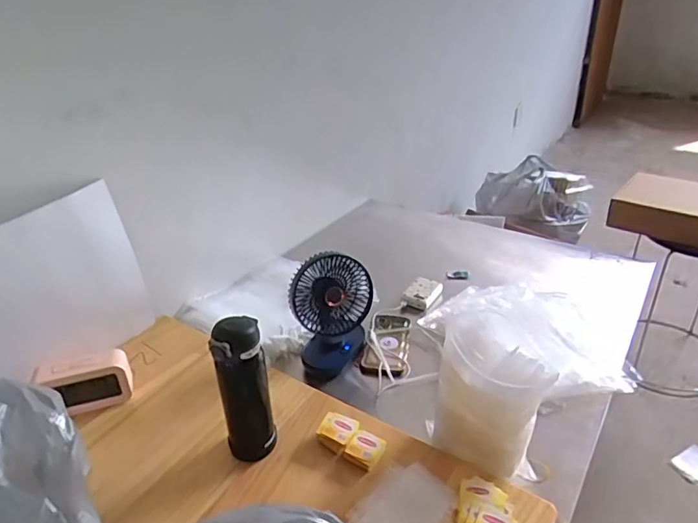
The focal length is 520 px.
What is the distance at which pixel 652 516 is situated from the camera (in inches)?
46.16

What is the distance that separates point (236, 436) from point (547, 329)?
2.223ft

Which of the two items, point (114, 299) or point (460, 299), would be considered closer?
point (114, 299)

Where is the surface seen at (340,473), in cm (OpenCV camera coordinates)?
(-1.2, 29.1, 71.0)

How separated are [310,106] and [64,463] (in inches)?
40.30

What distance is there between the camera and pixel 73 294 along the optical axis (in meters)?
0.873

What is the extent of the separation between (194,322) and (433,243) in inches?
28.81

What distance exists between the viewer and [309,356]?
0.929 m

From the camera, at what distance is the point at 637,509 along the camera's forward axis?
1183 mm

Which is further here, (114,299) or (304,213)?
(304,213)

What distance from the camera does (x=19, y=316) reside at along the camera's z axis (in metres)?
0.811

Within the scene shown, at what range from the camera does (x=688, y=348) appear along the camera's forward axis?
1.672 metres

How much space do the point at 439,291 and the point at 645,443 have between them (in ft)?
2.321

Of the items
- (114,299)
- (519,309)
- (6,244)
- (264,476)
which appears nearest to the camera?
(264,476)

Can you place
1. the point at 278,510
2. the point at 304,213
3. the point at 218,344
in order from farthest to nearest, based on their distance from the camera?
the point at 304,213
the point at 218,344
the point at 278,510

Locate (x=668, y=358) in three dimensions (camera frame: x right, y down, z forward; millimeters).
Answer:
(1001, 304, 1625)

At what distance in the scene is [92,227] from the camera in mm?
869

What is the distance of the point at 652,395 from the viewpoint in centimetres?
148.8

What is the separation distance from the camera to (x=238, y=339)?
63.2 centimetres

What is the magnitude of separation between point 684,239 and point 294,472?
49.78 inches

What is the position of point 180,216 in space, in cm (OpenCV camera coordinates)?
(-49.9, -13.3, 152.5)

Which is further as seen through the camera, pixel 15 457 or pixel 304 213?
pixel 304 213

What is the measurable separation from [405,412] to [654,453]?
83.6 cm
